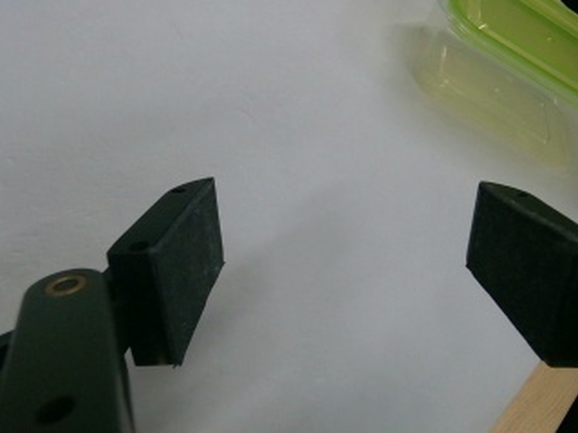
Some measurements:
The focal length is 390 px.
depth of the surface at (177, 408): 111mm
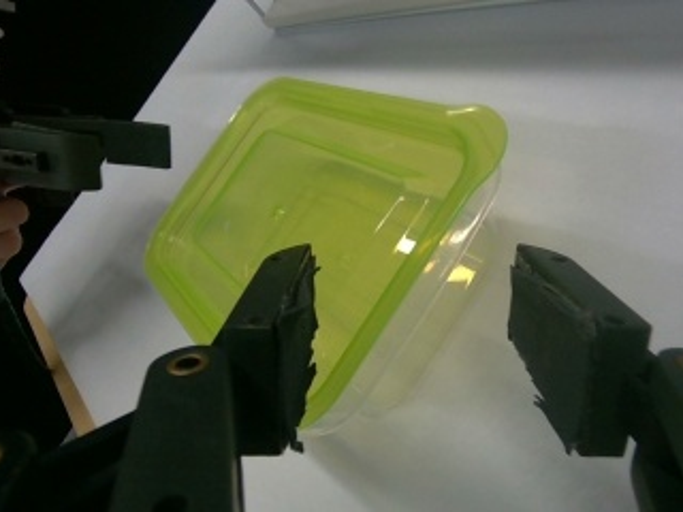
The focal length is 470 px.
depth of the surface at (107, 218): 407mm
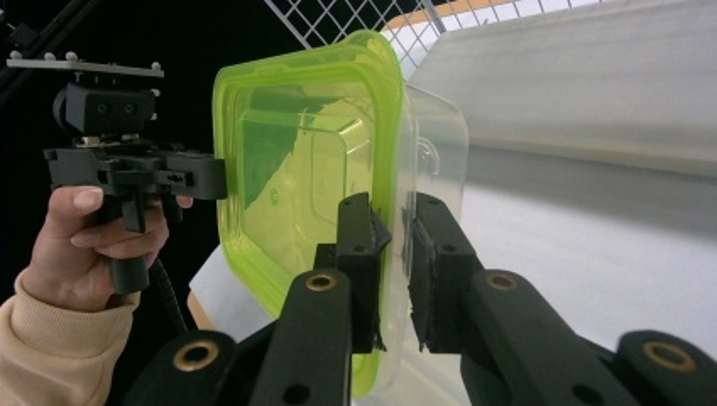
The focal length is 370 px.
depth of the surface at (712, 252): 188mm
